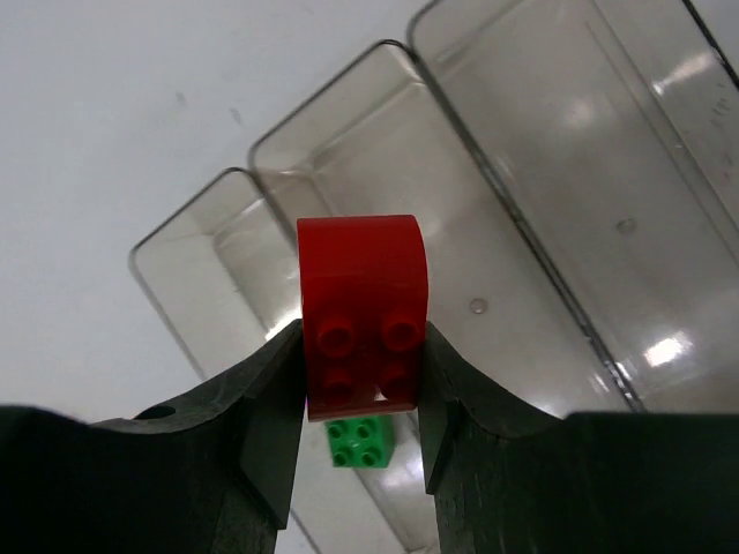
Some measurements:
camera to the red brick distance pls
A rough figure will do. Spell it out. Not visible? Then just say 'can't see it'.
five inches
